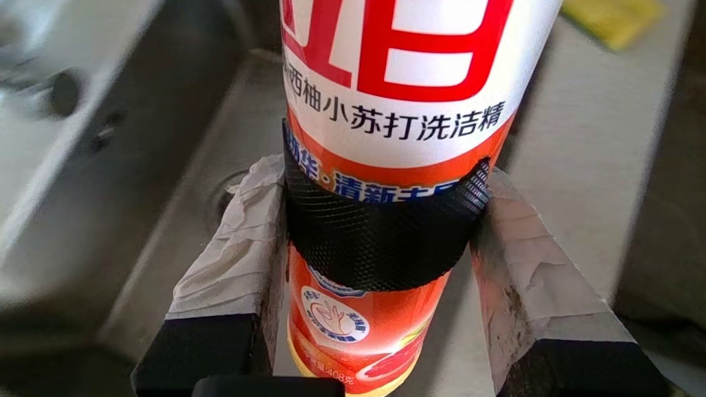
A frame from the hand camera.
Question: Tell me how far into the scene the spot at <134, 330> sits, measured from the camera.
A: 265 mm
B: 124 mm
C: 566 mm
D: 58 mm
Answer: C

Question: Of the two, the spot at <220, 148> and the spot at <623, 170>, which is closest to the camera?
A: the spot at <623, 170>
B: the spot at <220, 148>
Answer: A

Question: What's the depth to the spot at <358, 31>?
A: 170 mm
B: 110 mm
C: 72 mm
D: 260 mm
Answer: C

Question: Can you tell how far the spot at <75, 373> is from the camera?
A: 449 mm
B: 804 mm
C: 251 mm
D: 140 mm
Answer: A

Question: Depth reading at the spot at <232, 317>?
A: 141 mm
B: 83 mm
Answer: B

